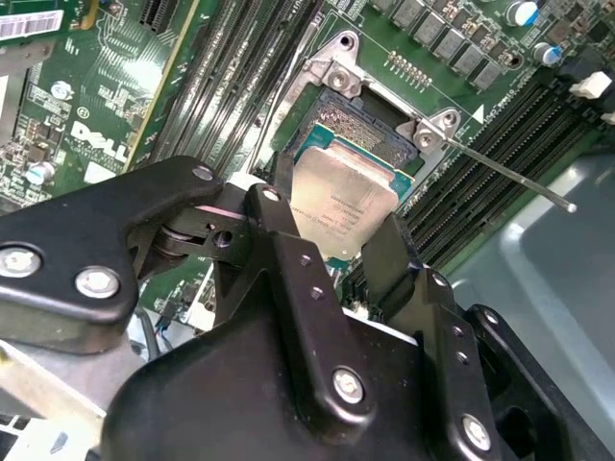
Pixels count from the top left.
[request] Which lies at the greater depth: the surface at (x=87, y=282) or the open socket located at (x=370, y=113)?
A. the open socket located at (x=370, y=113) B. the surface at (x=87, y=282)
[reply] A
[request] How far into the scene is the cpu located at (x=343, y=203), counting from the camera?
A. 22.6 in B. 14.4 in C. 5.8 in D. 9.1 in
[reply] C
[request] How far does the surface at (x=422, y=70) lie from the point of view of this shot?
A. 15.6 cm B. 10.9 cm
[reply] A
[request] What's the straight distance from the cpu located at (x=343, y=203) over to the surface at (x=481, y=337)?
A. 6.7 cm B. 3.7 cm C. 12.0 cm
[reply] A
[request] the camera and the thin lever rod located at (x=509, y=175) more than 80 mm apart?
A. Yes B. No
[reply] A
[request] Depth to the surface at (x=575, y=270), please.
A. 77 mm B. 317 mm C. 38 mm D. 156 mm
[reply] D
